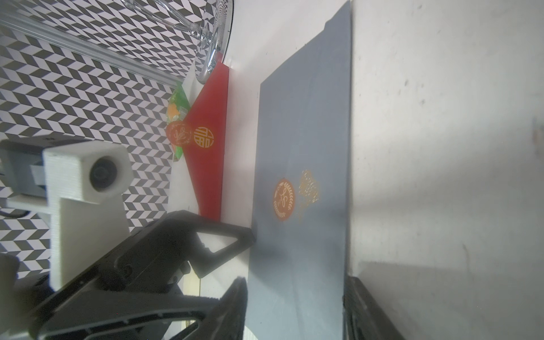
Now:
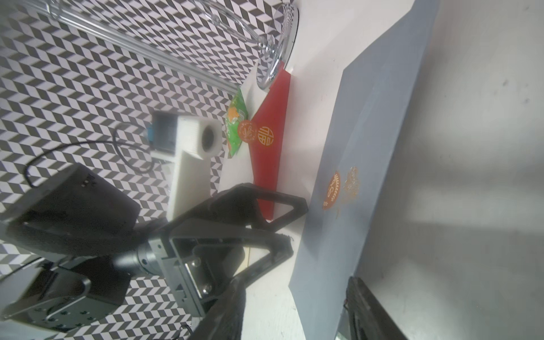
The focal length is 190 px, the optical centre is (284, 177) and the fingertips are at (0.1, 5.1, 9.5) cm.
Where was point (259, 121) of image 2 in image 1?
[194, 121]
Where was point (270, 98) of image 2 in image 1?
[205, 94]
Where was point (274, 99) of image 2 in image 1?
[210, 95]
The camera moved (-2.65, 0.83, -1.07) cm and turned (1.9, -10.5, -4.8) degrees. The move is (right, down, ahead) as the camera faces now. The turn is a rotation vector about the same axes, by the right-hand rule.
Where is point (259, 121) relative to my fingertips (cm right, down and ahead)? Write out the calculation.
Match in image 1: (194, 121)
Lens distortion: small
With the camera's turn undone = (194, 121) rotated by (-1.9, 10.5, 4.8) degrees = (238, 126)
Parallax in x = 238 - 259 = -21 px
Pixels from centre = 238 - 284 = -46 px
Depth = (focal length * move right - pixels from centre * move ahead) / parallax = (190 * (-2.65) - (-46) * (-1.07)) / (-21) = (-503.5 - 49.22) / (-21) = -552.72 / (-21) = 26.3 cm
Right of the camera: about -3.5 cm
Down from the camera: about -7.2 cm
From the fingertips = (right, down, depth) - fingertips = (-3.5, -7.2, 26.3) - (0.1, 5.1, 9.5) = (-3.6, -12.3, 16.8) cm
Between the fingers? no
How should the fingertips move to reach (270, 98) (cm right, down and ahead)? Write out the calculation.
Match in image 1: (205, 94)
Lens distortion: small
With the camera's turn undone = (205, 94) rotated by (-1.9, 10.5, 4.8) degrees = (250, 101)
Parallax in x = 250 - 270 = -20 px
Pixels from centre = 250 - 284 = -34 px
Depth = (focal length * move right - pixels from centre * move ahead) / parallax = (190 * (-2.65) - (-34) * (-1.07)) / (-20) = (-503.5 - 36.38) / (-20) = -539.88 / (-20) = 27.0 cm
Right of the camera: about -2.1 cm
Down from the camera: about -10.5 cm
From the fingertips = (right, down, depth) - fingertips = (-2.1, -10.5, 27.0) - (0.1, 5.1, 9.5) = (-2.2, -15.6, 17.5) cm
Between the fingers? no
